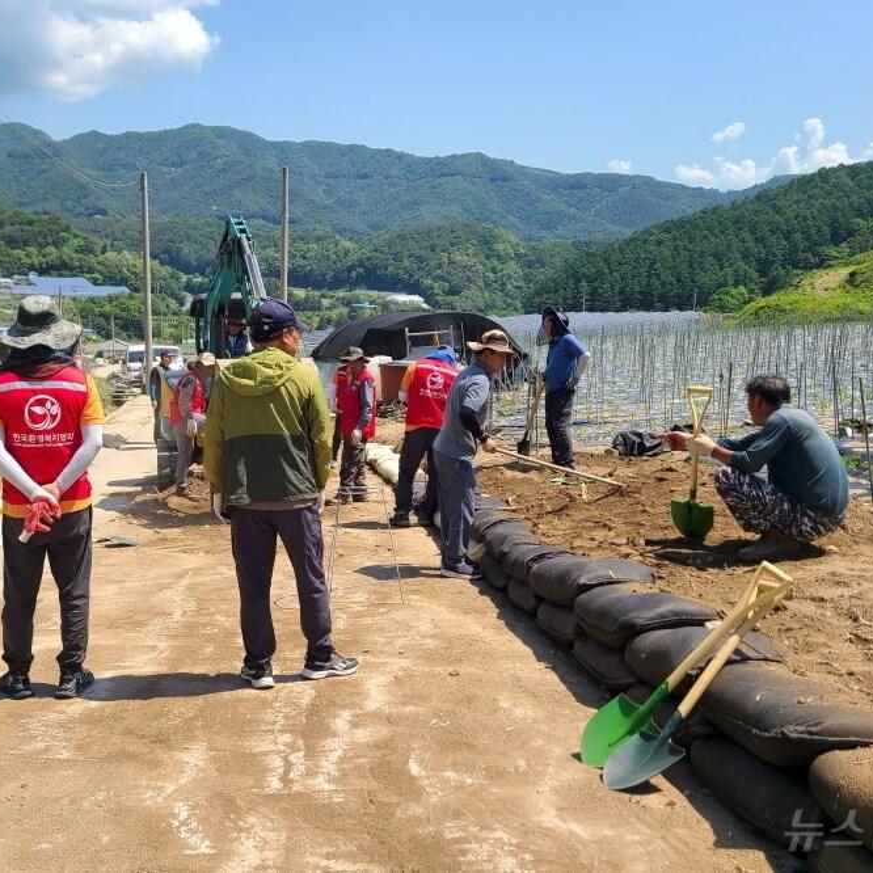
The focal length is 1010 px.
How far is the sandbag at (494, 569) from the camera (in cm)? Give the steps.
Endpoints: (477, 559), (506, 588)
Actual span ~ 24.6 cm
Span in pixels = sqrt((506 - 477)**2 + (588 - 559)**2) = 41 px
Distance = focal length * actual span / span in pixels = 1010 * 24.6 / 41 = 606.0 cm
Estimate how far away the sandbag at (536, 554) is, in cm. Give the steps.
Endpoints: (510, 578), (554, 545)
Actual span ~ 30.1 cm
Span in pixels = sqrt((554 - 510)**2 + (578 - 545)**2) = 55 px
Distance = focal length * actual span / span in pixels = 1010 * 30.1 / 55 = 552.7 cm
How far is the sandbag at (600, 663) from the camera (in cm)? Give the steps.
Endpoints: (575, 639), (634, 684)
Actual span ~ 32.1 cm
Span in pixels = sqrt((634 - 575)**2 + (684 - 639)**2) = 74 px
Distance = focal length * actual span / span in pixels = 1010 * 32.1 / 74 = 438.1 cm
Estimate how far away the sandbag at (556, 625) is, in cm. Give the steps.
Endpoints: (536, 613), (578, 632)
Actual span ~ 22.5 cm
Span in pixels = sqrt((578 - 536)**2 + (632 - 613)**2) = 46 px
Distance = focal length * actual span / span in pixels = 1010 * 22.5 / 46 = 494.0 cm
